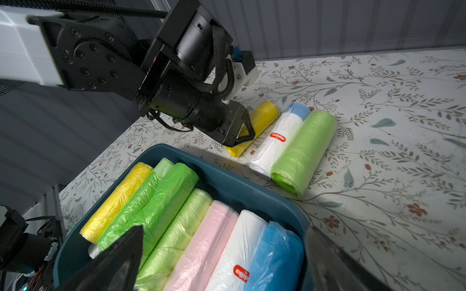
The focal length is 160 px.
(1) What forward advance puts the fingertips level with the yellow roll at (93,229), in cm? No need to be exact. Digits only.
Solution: 11
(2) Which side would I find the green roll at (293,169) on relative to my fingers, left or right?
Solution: right
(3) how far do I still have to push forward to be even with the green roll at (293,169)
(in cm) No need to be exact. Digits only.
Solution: 13
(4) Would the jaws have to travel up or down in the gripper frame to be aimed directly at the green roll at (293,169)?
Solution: down
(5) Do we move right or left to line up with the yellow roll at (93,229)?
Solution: left
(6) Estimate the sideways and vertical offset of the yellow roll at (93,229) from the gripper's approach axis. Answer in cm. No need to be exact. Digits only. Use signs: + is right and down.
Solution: (-21, 14)
